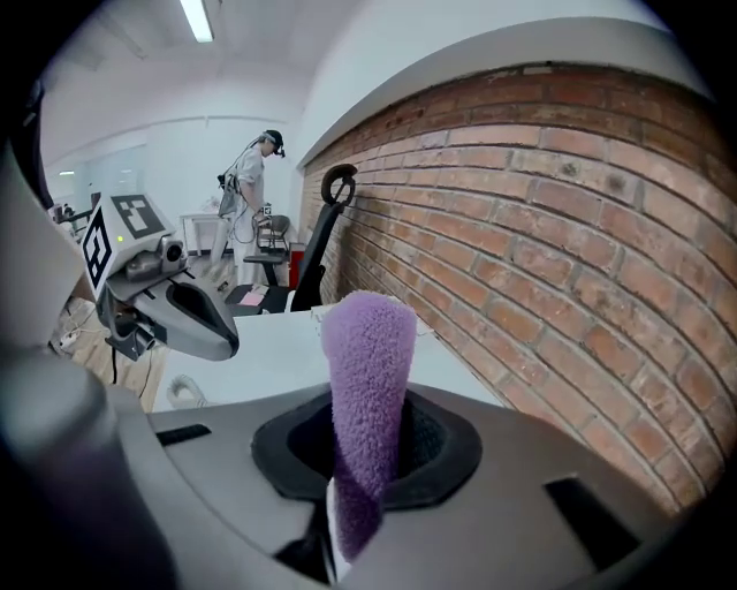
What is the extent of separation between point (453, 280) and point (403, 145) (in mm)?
498

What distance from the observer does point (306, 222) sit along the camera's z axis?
6.472 feet

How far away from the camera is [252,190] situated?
1.114 metres

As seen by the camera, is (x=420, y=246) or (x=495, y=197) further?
(x=420, y=246)

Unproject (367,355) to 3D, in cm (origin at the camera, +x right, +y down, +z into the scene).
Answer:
(-0.1, 2.4, 6.5)

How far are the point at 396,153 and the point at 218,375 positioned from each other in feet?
2.614

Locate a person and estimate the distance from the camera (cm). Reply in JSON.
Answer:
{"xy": [248, 183], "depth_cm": 106.1}

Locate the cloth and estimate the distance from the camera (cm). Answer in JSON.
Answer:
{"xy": [365, 380], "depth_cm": 6.1}

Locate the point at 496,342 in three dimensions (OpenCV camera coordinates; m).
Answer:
(0.261, 0.103, 0.306)

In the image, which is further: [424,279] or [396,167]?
[396,167]

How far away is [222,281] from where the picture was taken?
1753 millimetres

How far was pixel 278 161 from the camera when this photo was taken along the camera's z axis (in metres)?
2.071

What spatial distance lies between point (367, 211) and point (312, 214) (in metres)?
1.227

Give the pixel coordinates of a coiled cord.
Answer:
(183, 392)

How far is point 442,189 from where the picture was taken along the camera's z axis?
1.291ft

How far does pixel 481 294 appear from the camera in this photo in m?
0.334

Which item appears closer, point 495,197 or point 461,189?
point 495,197

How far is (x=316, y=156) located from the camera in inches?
59.29

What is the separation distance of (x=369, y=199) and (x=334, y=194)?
1.719ft

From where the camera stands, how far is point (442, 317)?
0.428 m
